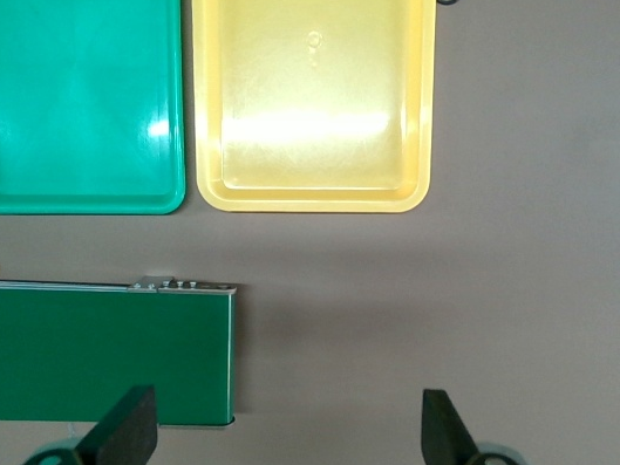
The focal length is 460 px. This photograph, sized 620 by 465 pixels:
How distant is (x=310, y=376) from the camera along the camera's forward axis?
568 millimetres

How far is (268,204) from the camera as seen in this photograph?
0.52 m

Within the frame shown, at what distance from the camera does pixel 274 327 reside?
0.56 metres

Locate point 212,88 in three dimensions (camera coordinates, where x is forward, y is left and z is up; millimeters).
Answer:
(515, 109, 163)

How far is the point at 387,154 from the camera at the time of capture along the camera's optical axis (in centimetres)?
53.6

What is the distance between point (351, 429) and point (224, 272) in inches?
10.15

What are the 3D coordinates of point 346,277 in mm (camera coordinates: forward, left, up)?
(553, -44, -54)

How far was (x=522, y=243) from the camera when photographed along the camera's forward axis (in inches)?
21.59

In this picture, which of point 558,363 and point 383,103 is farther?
point 558,363

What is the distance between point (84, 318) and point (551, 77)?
59.5cm

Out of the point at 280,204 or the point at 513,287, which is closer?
the point at 280,204

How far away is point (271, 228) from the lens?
546mm

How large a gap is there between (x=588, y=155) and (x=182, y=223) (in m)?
0.50

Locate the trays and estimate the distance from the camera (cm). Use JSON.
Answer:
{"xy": [62, 74], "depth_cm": 52.5}

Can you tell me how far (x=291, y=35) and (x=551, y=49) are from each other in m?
0.30

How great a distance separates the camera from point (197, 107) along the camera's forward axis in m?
0.51

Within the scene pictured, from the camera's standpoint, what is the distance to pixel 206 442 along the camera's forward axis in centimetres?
57.8

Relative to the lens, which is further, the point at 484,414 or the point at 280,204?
the point at 484,414
